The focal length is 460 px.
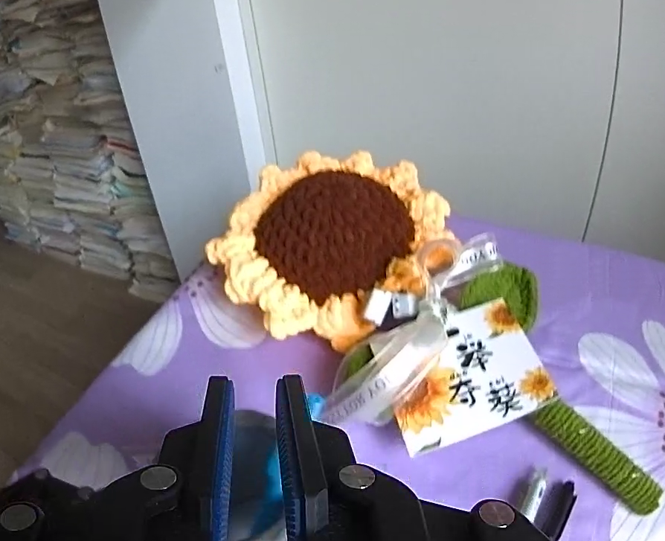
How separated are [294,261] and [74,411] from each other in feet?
0.679

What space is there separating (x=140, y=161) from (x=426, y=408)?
0.877 meters

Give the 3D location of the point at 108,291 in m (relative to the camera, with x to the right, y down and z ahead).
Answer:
(-0.627, 0.060, 1.180)

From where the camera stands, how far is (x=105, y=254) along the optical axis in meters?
1.174

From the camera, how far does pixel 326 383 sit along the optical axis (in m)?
0.323

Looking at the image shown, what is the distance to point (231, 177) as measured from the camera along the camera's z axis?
732 mm

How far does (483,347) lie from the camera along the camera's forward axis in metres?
0.300

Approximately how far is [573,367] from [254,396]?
24.6cm

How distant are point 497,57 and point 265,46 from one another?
337mm

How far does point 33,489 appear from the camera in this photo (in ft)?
0.524

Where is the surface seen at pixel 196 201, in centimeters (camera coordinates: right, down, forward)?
(-24.3, -12.6, 79.8)

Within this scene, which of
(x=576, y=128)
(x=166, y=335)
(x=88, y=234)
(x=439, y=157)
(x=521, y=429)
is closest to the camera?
(x=521, y=429)

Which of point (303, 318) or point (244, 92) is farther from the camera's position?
point (244, 92)

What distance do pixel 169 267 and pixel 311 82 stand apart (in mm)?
629

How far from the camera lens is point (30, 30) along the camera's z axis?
2.534 ft

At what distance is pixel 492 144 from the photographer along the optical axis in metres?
0.606

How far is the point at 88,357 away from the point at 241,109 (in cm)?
73.3

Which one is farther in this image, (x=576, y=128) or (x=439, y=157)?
(x=439, y=157)

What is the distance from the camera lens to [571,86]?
51.0cm

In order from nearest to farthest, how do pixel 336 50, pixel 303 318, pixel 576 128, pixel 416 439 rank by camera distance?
pixel 416 439 < pixel 303 318 < pixel 576 128 < pixel 336 50

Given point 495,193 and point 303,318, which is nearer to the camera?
point 303,318

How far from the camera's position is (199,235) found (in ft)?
2.798

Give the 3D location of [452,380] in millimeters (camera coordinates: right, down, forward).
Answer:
(79, 70, 285)
